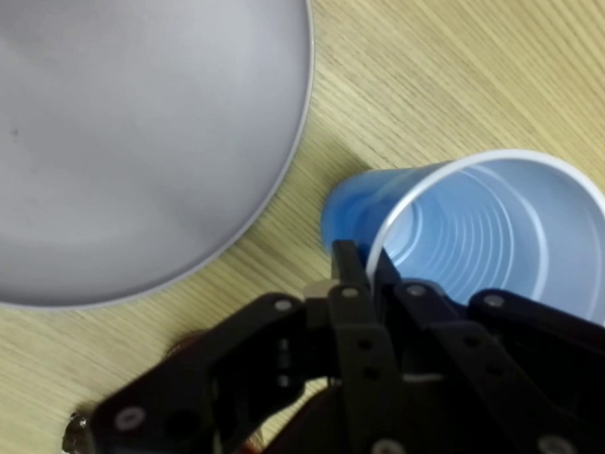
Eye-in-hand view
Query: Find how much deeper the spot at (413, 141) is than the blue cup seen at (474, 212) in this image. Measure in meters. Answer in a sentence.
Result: How much farther the spot at (413, 141) is than the blue cup seen at (474, 212) from the camera: 0.054 m.
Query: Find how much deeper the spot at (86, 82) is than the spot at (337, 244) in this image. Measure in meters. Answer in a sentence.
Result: How much farther the spot at (86, 82) is than the spot at (337, 244) from the camera: 0.069 m.
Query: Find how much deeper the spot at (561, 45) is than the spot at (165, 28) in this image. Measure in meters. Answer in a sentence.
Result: How much farther the spot at (561, 45) is than the spot at (165, 28) from the camera: 0.045 m.
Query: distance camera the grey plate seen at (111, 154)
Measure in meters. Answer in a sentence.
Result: The camera's distance to the grey plate seen at (111, 154) comes out to 0.246 m.
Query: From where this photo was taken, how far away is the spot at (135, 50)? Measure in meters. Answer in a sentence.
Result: The scene depth at the spot at (135, 50) is 0.236 m.
